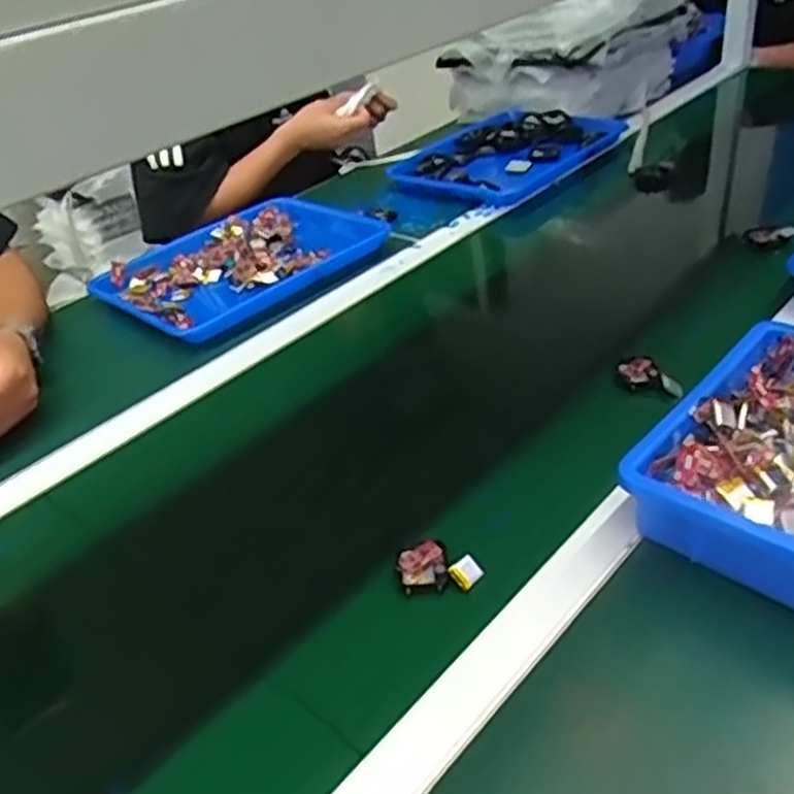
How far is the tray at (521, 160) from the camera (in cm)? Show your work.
Endpoints: (388, 175), (626, 125)
Real size ≈ 38.2 cm
Size in the image = sqrt((626 - 388)^2 + (175 - 125)^2) = 243 px
Focal length ≈ 800 px
Distance = focal length * real size / size in the image = 800 * 38.2 / 243 = 125.8 cm
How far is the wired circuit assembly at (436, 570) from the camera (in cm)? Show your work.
Endpoints: (395, 570), (481, 567)
Real size ≈ 6.2 cm
Size in the image = sqrt((481 - 395)^2 + (570 - 567)^2) = 86 px
Distance = focal length * real size / size in the image = 800 * 6.2 / 86 = 57.7 cm
